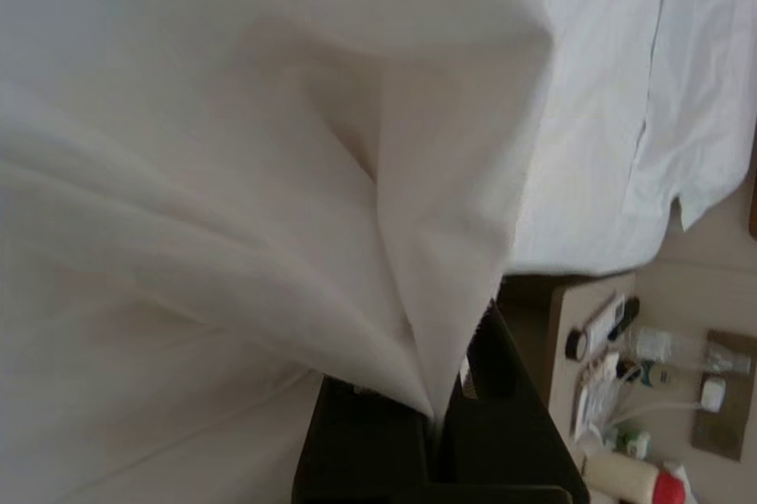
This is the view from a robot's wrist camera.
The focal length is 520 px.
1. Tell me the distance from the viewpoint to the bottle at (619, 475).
99.4 cm.
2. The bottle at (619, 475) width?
7.8 cm.
